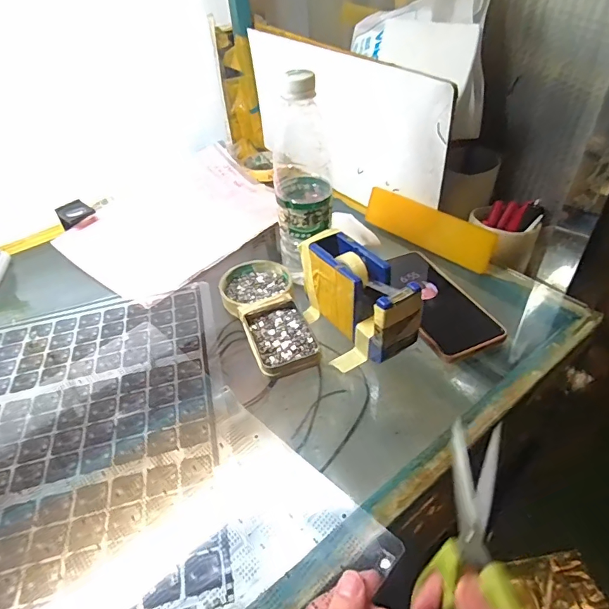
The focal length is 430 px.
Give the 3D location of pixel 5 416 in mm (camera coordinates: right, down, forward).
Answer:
(-285, 107, 409)

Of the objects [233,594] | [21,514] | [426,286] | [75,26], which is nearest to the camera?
[233,594]

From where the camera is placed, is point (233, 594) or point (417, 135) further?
point (417, 135)

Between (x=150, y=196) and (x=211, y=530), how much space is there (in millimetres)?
538

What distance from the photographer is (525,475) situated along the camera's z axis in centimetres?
119.9

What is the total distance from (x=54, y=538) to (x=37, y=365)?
0.666 ft

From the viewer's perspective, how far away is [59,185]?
2.431 feet

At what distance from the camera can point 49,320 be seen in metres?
0.513

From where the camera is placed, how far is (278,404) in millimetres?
605

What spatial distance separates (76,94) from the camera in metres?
0.712

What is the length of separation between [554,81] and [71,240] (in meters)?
0.648

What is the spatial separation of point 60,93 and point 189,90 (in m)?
0.206

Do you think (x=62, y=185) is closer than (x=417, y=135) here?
No

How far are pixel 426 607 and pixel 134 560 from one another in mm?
199

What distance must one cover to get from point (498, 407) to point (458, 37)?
1.408ft

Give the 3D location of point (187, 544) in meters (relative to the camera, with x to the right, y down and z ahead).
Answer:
(-0.084, 0.172, 0.308)

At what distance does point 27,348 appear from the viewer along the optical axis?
0.480m

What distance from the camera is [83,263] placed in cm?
58.9

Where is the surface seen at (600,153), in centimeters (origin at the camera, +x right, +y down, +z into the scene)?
(27.6, -14.1, 40.1)

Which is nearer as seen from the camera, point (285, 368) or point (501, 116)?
point (285, 368)

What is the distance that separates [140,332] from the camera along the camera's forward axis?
0.483 m

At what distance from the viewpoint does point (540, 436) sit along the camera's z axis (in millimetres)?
1181

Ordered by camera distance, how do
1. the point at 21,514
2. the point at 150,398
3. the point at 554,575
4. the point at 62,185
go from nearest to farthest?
the point at 21,514 < the point at 150,398 < the point at 62,185 < the point at 554,575
